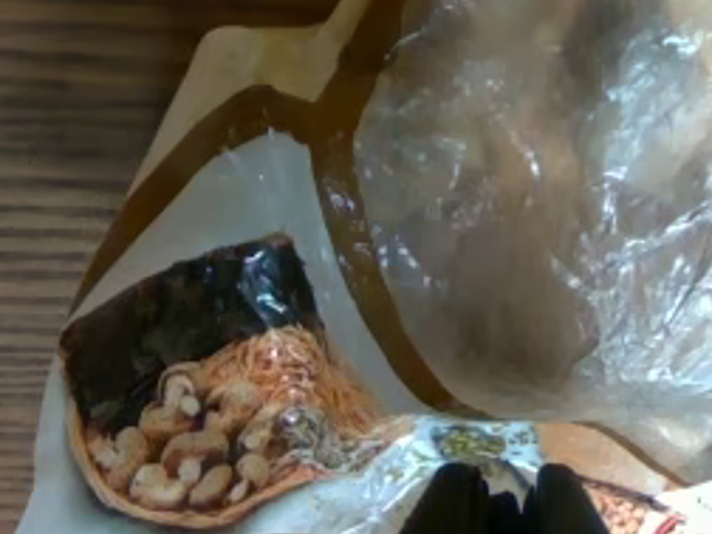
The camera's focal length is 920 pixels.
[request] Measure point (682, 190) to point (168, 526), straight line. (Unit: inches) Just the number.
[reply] 2.3
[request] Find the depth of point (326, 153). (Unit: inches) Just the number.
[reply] 3.2
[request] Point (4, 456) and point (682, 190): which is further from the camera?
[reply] point (4, 456)
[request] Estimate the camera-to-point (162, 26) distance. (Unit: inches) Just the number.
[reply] 4.2
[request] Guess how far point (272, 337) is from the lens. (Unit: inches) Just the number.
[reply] 3.4
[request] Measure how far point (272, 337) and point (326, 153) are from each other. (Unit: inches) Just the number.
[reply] 0.7
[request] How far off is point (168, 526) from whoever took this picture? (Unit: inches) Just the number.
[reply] 3.8
